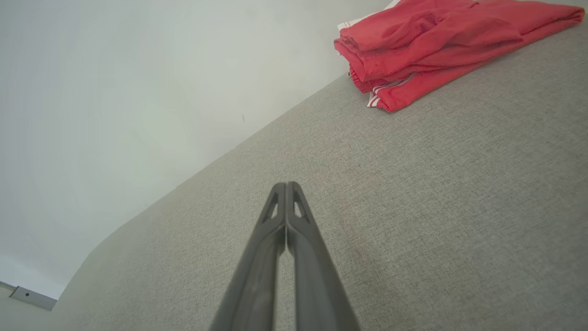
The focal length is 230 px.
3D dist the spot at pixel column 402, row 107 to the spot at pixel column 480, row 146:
10 cm.
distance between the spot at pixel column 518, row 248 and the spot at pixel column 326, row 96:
33 cm.
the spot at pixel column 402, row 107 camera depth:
25 cm.
